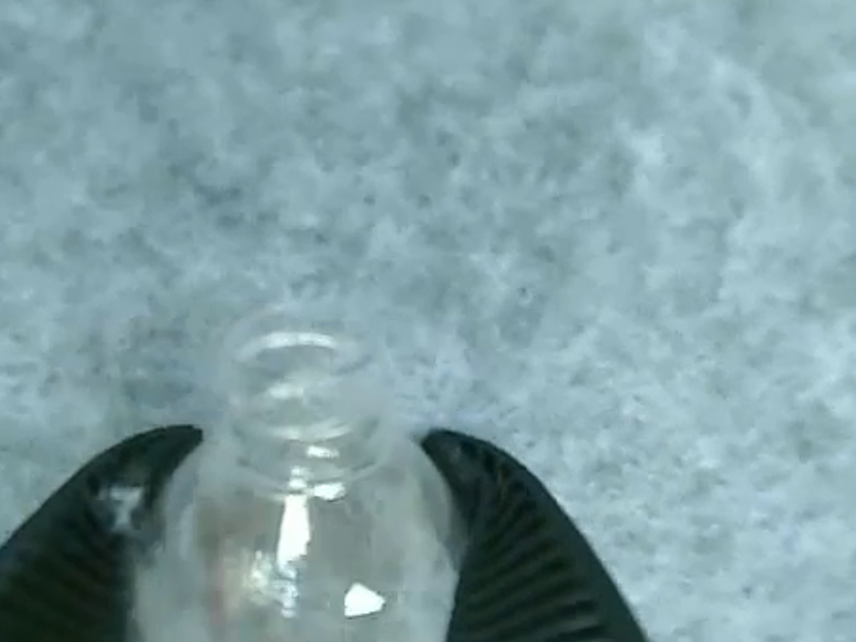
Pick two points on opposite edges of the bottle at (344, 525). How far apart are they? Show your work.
True span ≈ 3.7 cm
Edge pixels: (158, 525), (461, 525)
Span in pixels = 461 - 158 = 303 px
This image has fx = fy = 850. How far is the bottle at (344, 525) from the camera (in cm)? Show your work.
Depth = focal length × true span / span in pixels = 850 × 3.7 / 303 = 10.4 cm
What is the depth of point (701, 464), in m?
0.113
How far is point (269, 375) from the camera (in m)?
0.109
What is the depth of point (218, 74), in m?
0.096
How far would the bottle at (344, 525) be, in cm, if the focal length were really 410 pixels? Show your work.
Depth = focal length × true span / span in pixels = 410 × 3.7 / 303 = 5.0 cm
